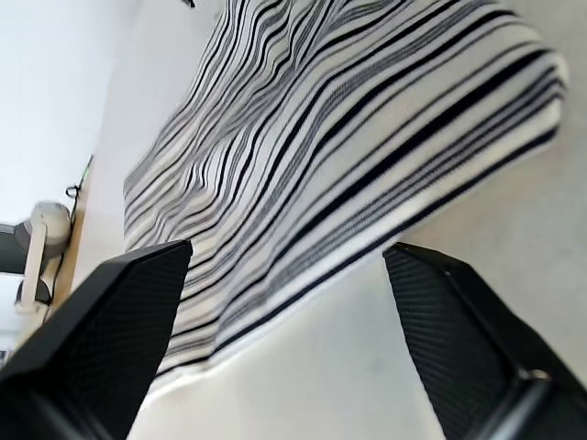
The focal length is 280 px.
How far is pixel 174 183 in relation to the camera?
25.3 cm

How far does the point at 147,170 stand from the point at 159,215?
78 mm

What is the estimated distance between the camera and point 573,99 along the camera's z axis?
0.272 ft

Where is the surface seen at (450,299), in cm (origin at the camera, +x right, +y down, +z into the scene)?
(3.4, 1.4, 6.1)

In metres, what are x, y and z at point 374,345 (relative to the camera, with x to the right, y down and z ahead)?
(0.028, 0.041, 0.103)

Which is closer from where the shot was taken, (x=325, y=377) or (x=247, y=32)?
(x=325, y=377)

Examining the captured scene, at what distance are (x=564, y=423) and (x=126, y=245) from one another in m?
0.340

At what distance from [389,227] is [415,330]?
0.108 ft

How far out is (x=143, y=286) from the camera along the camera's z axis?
2.72 inches

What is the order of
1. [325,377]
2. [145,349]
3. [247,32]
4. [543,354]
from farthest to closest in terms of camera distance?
1. [247,32]
2. [325,377]
3. [145,349]
4. [543,354]

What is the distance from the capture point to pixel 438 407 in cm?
6.8

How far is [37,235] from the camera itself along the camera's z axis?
24.36 inches

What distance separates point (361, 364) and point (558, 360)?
6.9 cm

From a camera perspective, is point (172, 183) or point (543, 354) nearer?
point (543, 354)

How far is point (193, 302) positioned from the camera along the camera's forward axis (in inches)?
7.06

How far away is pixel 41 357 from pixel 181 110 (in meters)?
0.293

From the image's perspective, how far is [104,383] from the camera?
5.6 cm

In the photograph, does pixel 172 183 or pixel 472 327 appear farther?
pixel 172 183

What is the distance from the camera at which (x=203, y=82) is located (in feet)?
0.862

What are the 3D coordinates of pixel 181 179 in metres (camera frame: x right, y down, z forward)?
(-0.104, -0.050, 0.246)

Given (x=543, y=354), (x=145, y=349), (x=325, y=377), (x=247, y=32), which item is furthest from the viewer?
(x=247, y=32)

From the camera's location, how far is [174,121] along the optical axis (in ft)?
0.948

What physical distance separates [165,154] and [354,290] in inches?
9.99
